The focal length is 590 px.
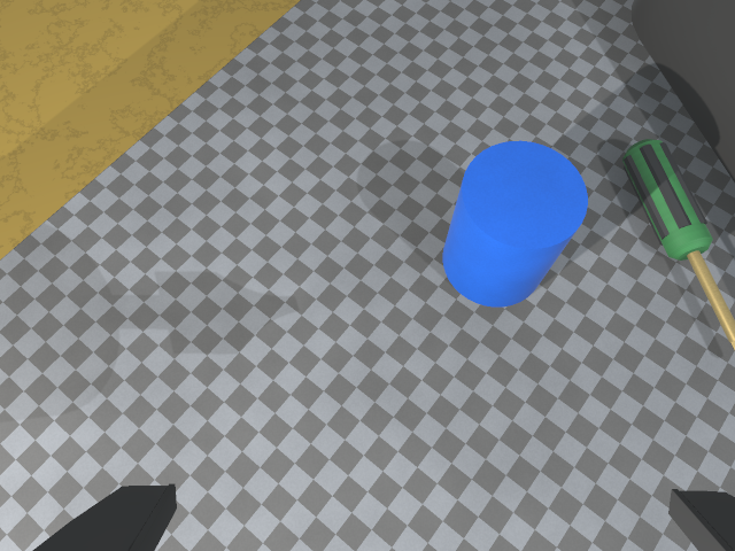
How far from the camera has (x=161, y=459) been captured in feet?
0.78

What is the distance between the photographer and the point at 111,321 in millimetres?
262

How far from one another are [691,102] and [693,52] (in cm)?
2.5

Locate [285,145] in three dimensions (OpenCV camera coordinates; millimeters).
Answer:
(-41, -66, 300)

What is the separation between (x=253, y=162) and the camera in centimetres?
29.5

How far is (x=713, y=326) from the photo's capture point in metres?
0.26

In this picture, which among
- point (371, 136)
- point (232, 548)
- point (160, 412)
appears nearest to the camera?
point (232, 548)

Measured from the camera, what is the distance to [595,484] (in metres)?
0.24

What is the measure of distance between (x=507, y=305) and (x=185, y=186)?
0.16 m

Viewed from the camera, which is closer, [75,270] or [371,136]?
[75,270]

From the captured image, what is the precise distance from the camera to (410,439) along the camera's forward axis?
9.54 inches

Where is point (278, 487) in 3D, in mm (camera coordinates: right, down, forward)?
(-35, 84, 235)

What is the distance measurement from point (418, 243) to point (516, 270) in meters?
0.06

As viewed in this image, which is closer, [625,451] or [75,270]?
[625,451]

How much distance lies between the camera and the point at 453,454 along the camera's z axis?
9.45 inches

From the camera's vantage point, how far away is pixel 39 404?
24.7cm

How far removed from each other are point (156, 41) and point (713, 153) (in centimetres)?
120.7
